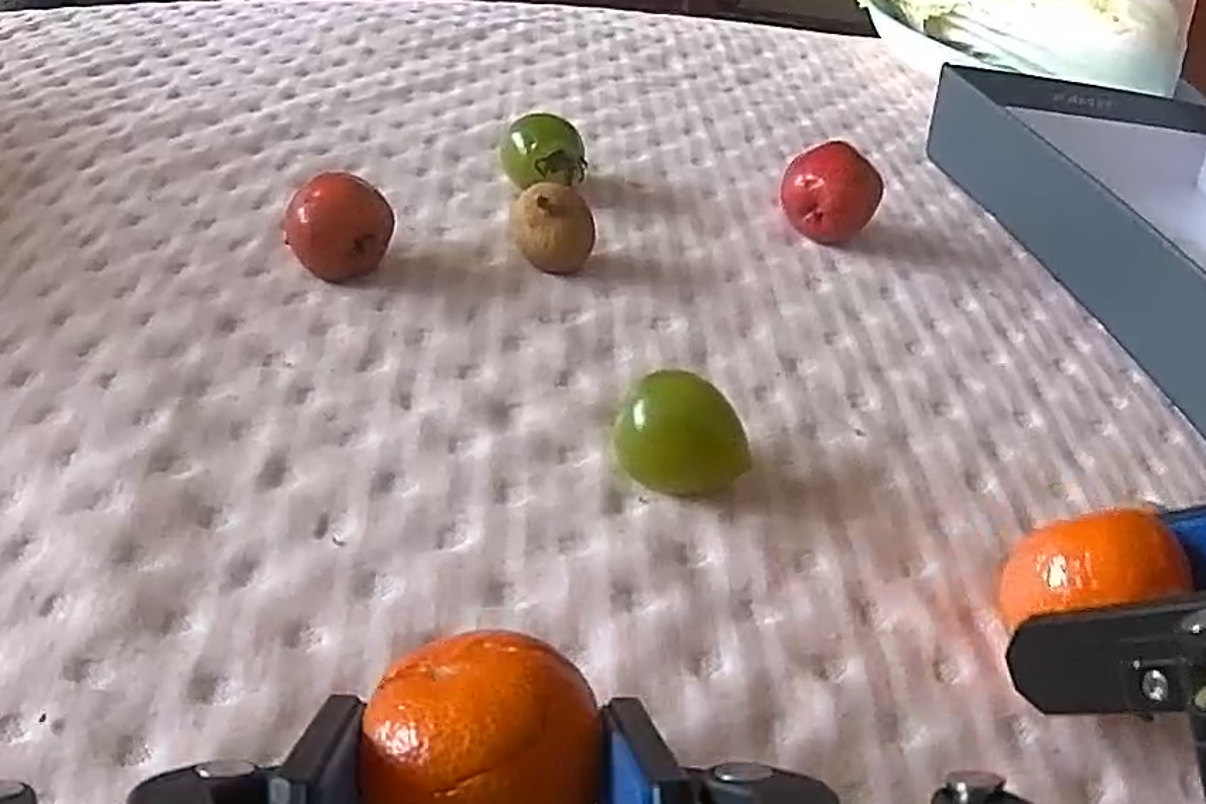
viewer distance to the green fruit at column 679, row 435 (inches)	8.8
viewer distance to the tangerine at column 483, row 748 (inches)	5.2
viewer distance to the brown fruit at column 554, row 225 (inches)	11.8
